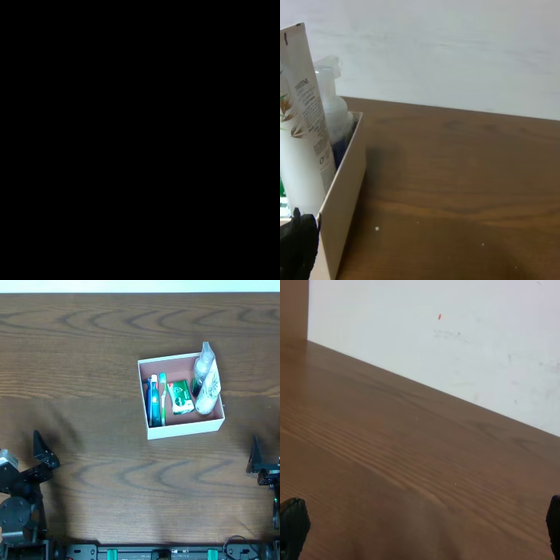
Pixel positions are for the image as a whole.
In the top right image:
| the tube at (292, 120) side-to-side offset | left by 111 mm |
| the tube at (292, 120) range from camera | 185 mm |
